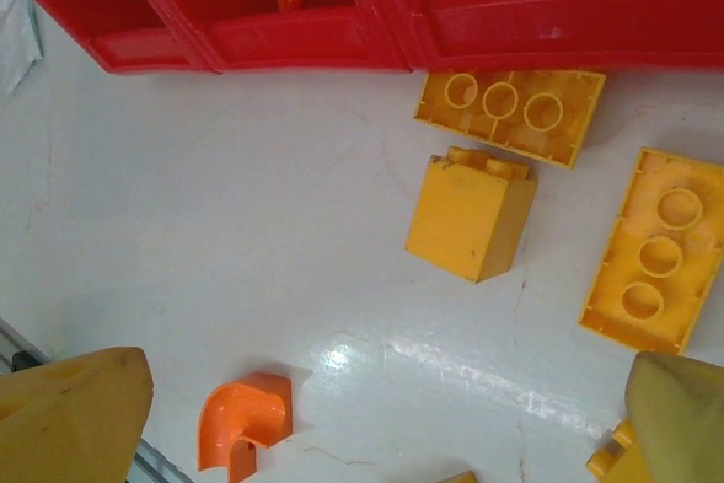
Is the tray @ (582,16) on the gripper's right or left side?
I'm going with right.
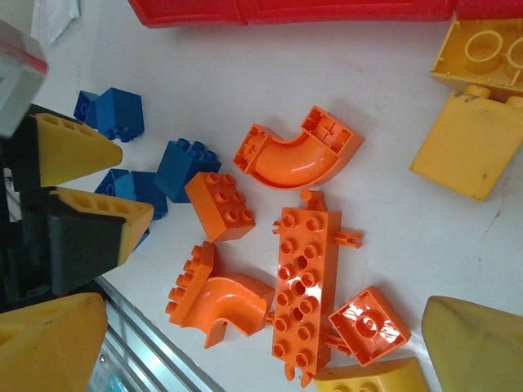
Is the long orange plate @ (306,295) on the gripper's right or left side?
I'm going with right.
